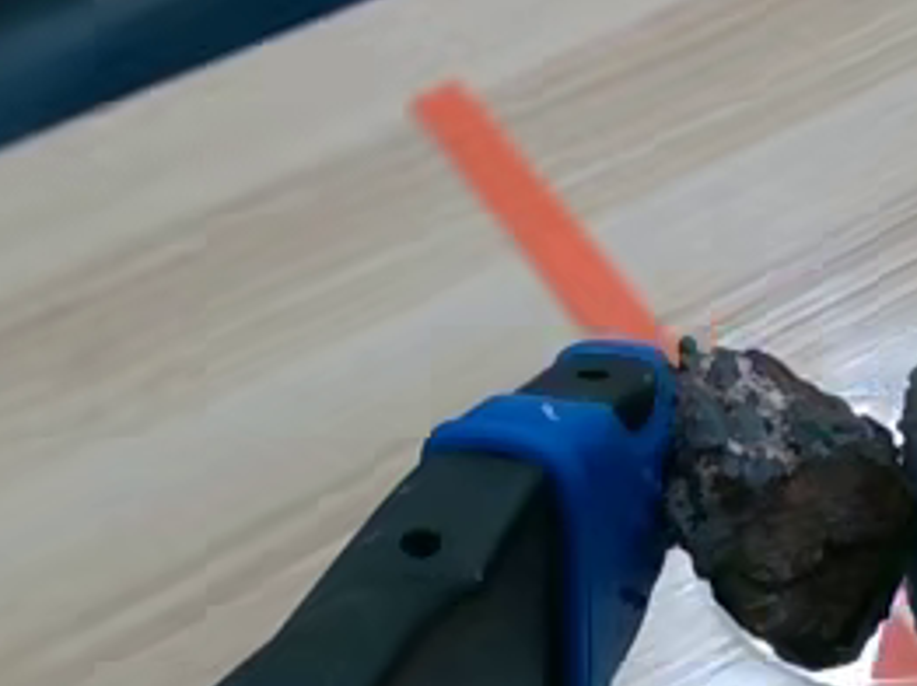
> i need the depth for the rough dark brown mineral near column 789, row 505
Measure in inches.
5.2 in from the camera.
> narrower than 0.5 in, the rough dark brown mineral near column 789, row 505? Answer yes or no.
no
